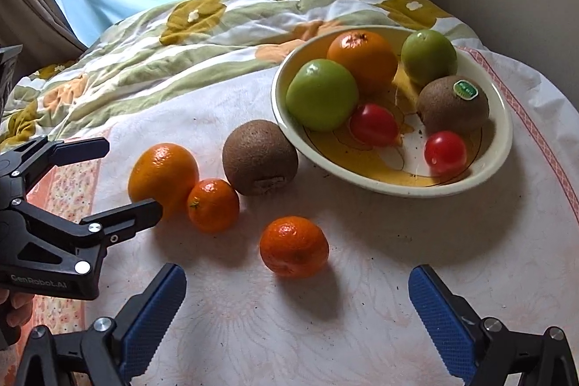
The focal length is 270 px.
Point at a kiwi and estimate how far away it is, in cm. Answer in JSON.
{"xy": [260, 161], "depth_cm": 16.6}
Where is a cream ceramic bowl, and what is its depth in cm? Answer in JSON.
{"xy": [490, 145], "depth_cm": 16.4}
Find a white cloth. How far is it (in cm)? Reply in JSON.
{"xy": [328, 366], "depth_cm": 13.3}
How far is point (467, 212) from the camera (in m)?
0.16
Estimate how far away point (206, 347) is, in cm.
14.6
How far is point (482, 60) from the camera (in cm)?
23.3
